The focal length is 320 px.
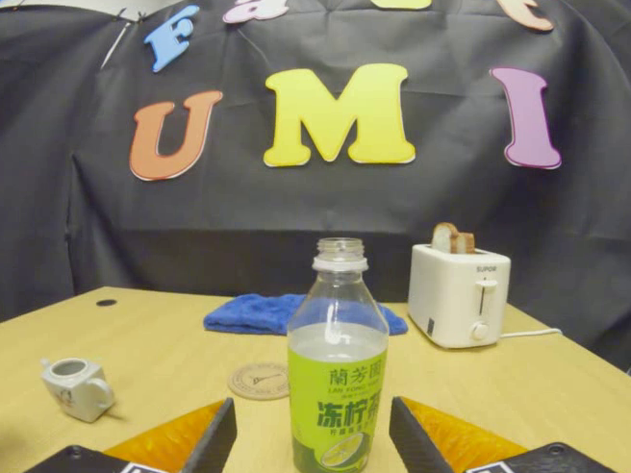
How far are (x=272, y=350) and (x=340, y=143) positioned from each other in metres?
0.498

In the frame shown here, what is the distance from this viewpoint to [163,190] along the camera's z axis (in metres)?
0.772

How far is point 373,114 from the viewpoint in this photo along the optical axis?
2.077 ft

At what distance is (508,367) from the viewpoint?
321mm

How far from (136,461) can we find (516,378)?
40.8 centimetres

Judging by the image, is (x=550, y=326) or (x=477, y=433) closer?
(x=477, y=433)

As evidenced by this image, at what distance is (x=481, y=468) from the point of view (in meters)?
0.059

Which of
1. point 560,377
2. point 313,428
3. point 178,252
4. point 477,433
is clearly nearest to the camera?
point 477,433

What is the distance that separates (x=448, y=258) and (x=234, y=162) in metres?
0.549

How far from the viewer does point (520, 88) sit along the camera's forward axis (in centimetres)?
51.1

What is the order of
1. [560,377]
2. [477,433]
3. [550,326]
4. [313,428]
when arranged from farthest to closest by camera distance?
[550,326] → [560,377] → [313,428] → [477,433]

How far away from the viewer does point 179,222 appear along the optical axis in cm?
74.9

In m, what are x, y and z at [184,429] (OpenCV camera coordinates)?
(-0.057, 0.092, 0.098)

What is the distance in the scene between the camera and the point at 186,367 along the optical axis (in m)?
0.336

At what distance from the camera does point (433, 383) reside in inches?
12.17

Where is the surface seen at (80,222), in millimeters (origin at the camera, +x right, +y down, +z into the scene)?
(-812, -82, 838)

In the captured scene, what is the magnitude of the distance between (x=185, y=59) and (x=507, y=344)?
4.043ft

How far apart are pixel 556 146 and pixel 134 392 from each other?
2.914 feet

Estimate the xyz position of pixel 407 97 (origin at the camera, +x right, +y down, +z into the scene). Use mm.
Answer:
(205, -363, 612)

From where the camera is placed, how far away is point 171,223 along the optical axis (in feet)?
2.477

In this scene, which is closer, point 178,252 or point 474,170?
point 474,170

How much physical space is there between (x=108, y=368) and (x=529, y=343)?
2.069 feet
